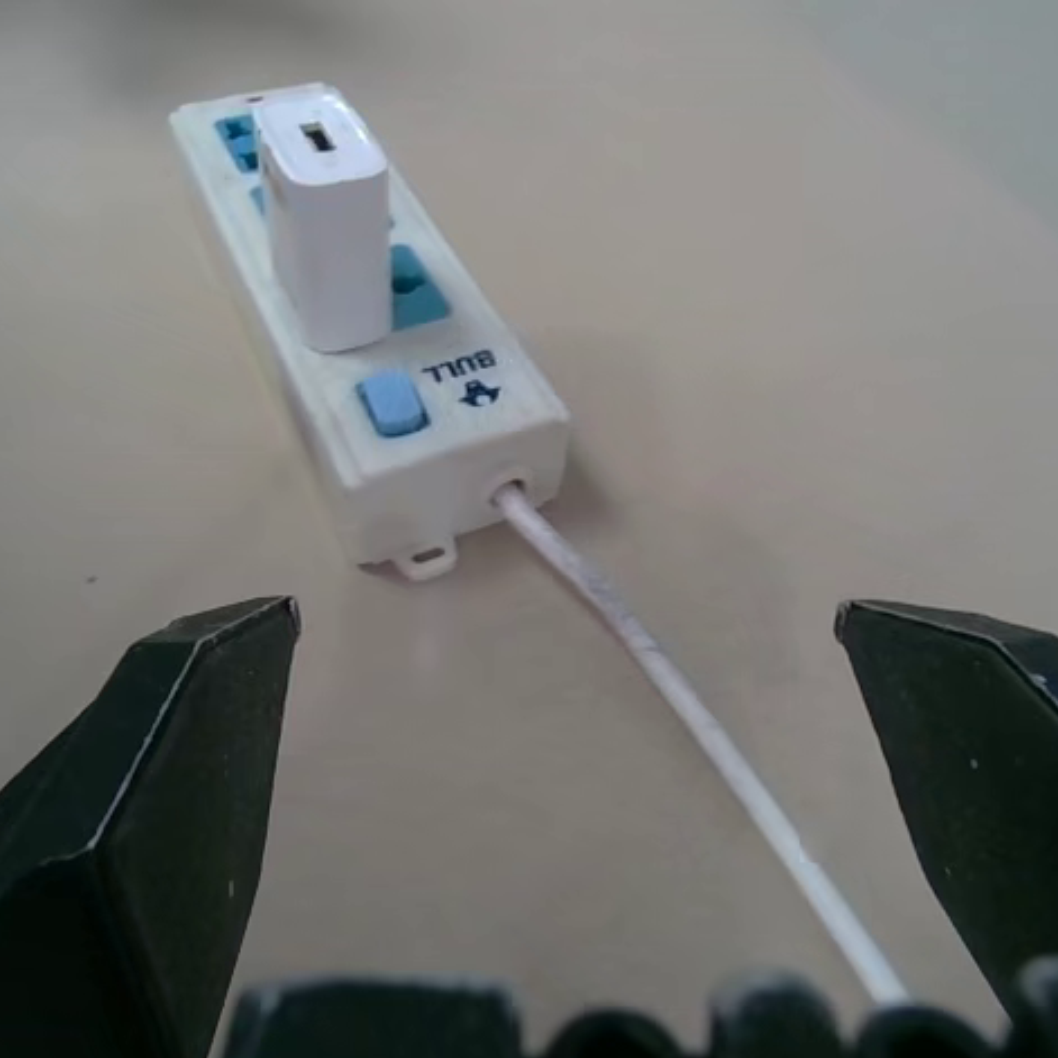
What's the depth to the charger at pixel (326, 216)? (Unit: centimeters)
Approximately 18.8 cm.
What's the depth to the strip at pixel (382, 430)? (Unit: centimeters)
Approximately 19.9 cm.
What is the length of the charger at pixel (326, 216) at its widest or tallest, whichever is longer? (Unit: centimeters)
Approximately 6.0 cm.
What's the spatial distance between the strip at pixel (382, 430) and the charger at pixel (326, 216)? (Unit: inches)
Approximately 1.8 in.
